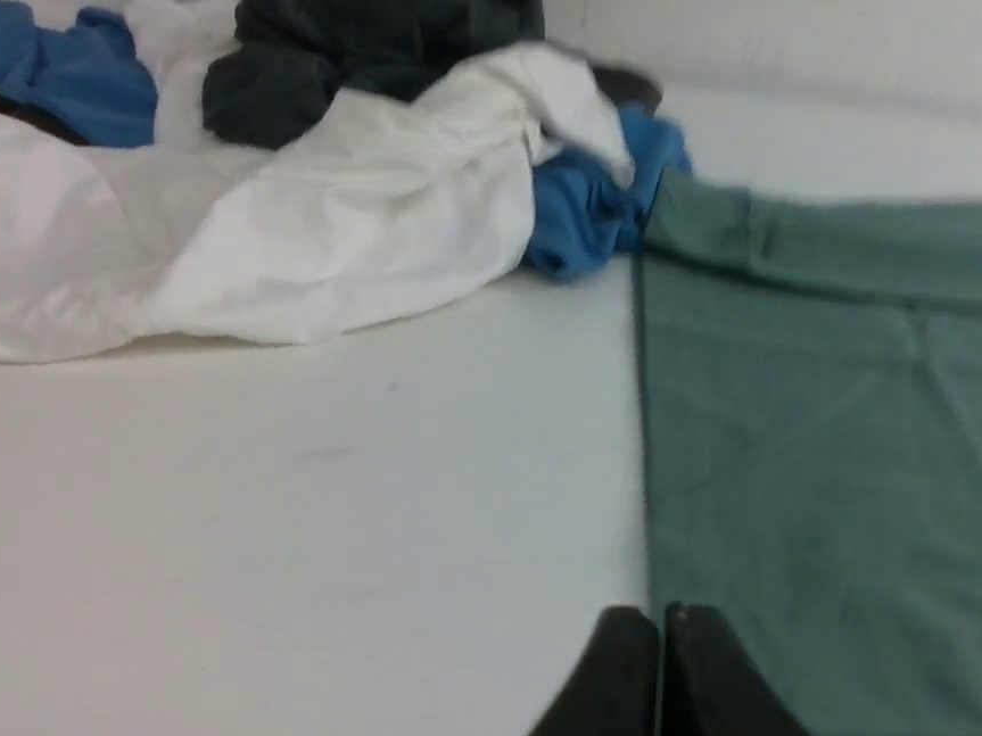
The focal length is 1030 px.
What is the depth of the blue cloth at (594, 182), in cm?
52.8
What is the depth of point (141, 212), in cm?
47.4
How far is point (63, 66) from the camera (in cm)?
56.5
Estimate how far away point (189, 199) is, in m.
0.469
